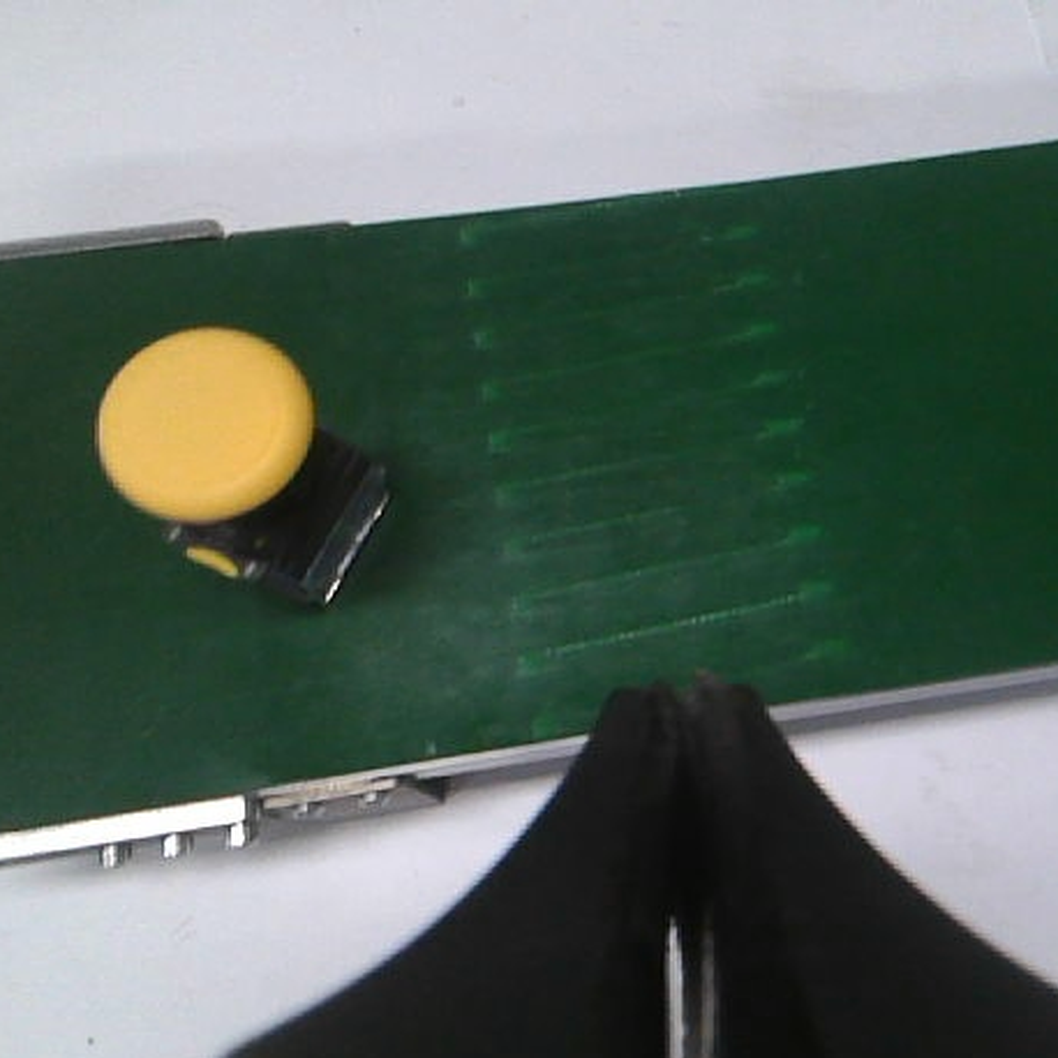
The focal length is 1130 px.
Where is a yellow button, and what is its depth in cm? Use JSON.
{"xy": [206, 410], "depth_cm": 22.1}
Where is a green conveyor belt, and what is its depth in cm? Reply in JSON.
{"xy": [895, 426], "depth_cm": 29.7}
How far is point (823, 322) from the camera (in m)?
0.305
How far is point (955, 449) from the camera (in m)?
0.296
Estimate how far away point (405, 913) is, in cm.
32.0
